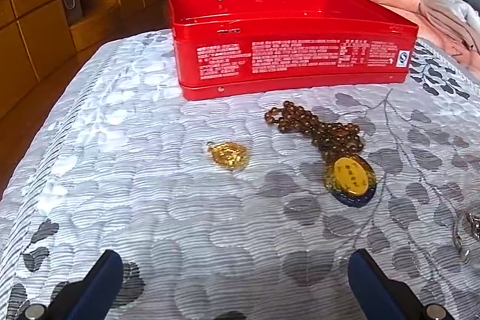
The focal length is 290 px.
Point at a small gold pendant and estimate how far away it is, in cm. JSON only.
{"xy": [228, 155], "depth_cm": 18.4}
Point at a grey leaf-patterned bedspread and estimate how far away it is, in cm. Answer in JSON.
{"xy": [188, 224], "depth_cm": 15.4}
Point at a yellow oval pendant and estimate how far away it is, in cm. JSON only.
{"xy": [350, 175], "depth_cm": 16.6}
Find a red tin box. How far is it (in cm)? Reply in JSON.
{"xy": [290, 34], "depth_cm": 20.6}
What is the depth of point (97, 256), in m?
0.140
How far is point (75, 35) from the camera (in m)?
1.445
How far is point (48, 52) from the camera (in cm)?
126.9
